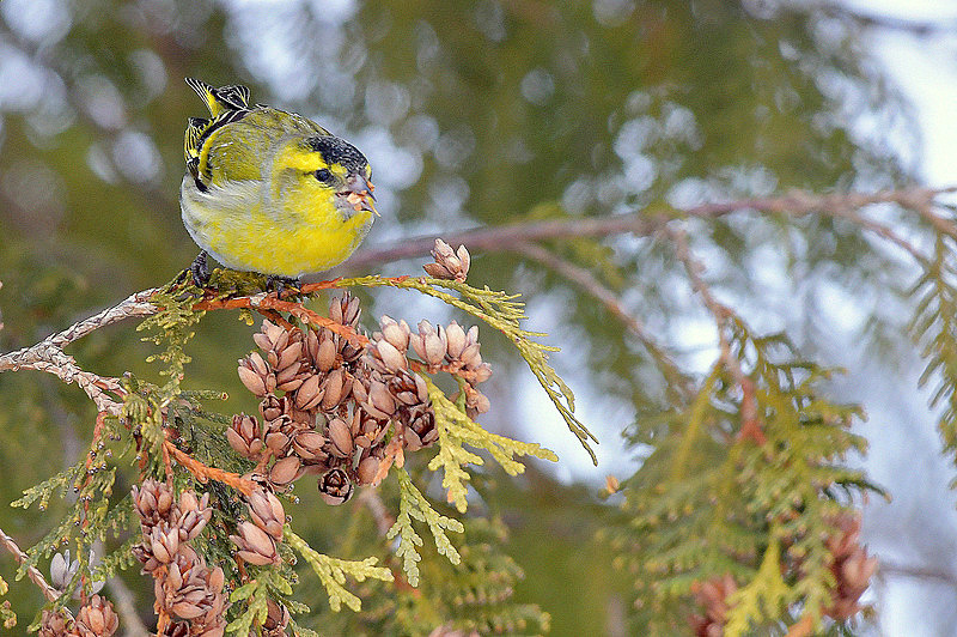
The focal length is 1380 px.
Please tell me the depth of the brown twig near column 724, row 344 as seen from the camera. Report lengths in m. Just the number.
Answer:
0.415
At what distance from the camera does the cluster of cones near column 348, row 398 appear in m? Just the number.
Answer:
0.329
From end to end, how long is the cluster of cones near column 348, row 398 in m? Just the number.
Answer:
0.061
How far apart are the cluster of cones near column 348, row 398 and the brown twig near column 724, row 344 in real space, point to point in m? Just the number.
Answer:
0.136
